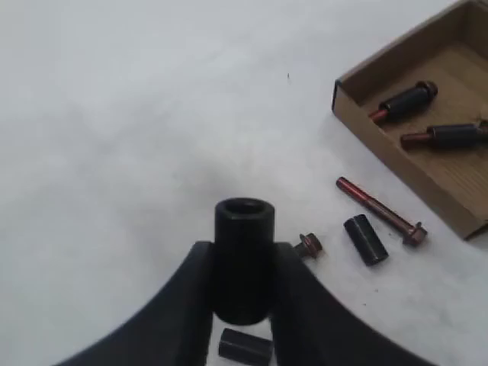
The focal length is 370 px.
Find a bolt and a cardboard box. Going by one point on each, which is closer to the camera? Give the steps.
Bolt: pixel (414, 234), depth ≈ 26.5 cm
Cardboard box: pixel (444, 51), depth ≈ 35.3 cm
Depths: 26.5 < 35.3
Closer: bolt
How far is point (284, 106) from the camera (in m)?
0.344
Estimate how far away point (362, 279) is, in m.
0.268
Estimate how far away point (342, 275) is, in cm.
27.0
